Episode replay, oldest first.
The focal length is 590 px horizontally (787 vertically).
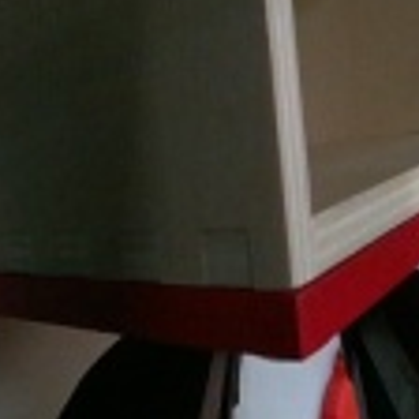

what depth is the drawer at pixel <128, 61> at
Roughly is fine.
About 8 cm.

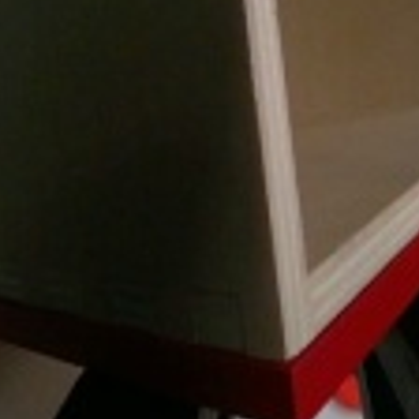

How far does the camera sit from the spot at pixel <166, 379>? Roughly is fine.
About 8 cm from the camera.

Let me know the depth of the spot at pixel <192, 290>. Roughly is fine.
The spot at pixel <192, 290> sits about 7 cm away.

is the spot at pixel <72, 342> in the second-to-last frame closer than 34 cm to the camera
Yep

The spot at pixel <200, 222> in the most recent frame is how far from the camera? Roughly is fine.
The depth is 7 cm.

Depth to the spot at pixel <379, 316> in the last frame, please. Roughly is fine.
The depth is 8 cm.

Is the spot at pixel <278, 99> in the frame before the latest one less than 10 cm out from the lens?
Yep

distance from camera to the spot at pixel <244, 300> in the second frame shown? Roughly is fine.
7 cm, roughly.

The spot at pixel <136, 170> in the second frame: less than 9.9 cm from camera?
Yep

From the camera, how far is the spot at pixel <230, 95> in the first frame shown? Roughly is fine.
The camera is 7 cm from the spot at pixel <230, 95> in the first frame shown.

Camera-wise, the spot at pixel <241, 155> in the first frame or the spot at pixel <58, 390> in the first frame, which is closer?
The closer one is the spot at pixel <241, 155> in the first frame.

